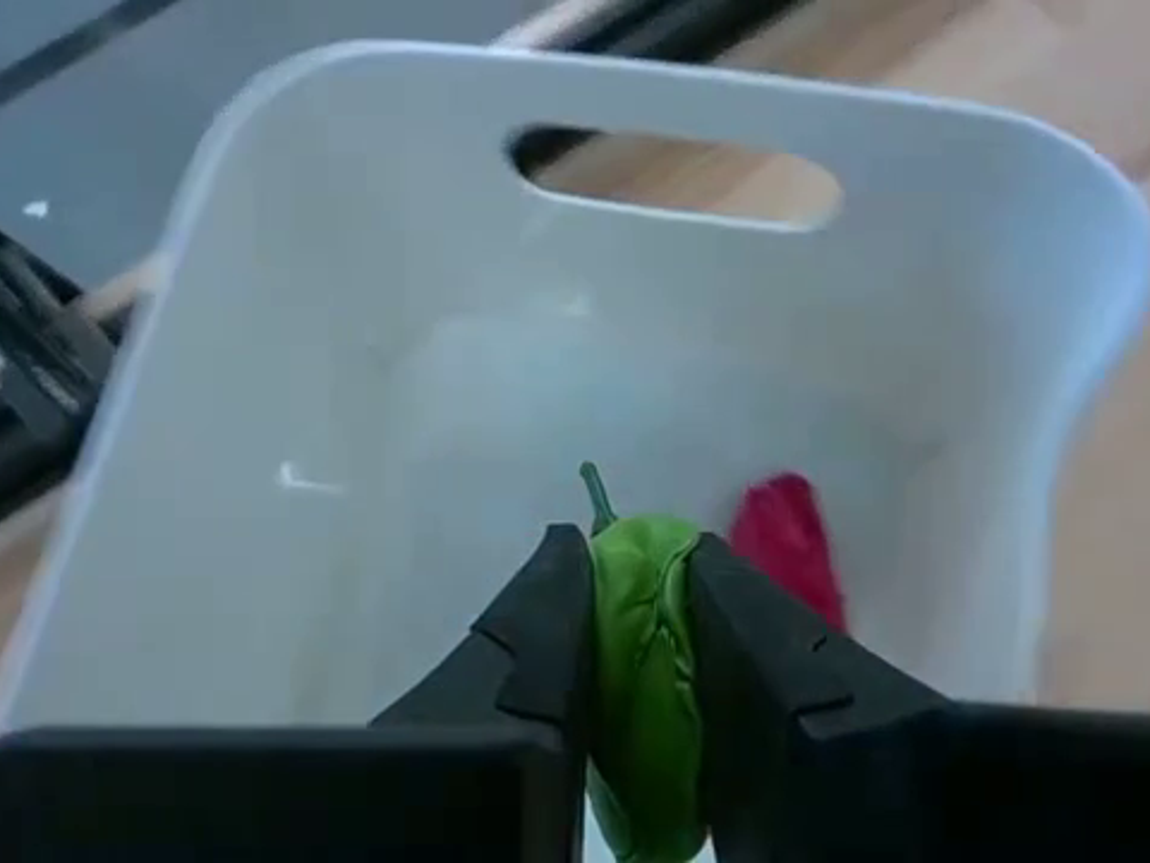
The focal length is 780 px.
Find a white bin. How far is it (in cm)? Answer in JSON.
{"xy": [432, 332], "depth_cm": 19.0}
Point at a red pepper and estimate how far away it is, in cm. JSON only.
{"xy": [779, 538], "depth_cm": 15.7}
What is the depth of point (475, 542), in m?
0.174
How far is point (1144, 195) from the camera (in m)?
0.191
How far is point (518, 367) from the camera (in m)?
0.187
